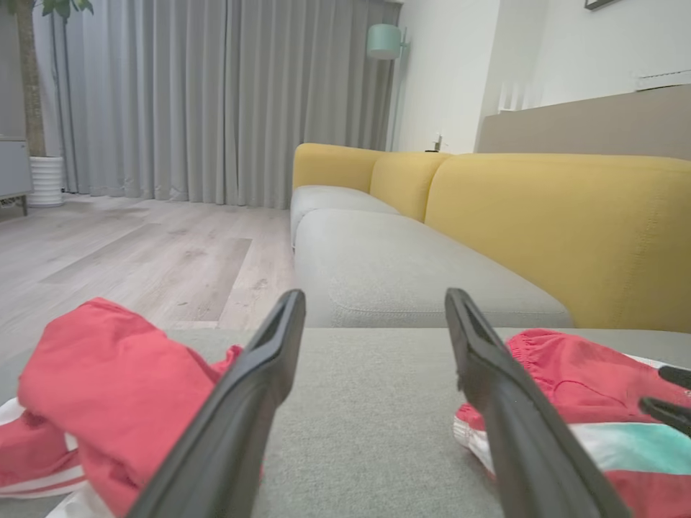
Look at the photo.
i need the depth for the yellow backrest near <584, 229>
Give it in m. Digits only.
0.76
i need the depth for pixel <437, 83>
Give it in m. Digits only.
2.44
i need the depth for pixel <30, 455>
Give it in m. Digits only.
0.21
i need the depth for pixel <224, 67>
Give it in m. Digits only.
3.32
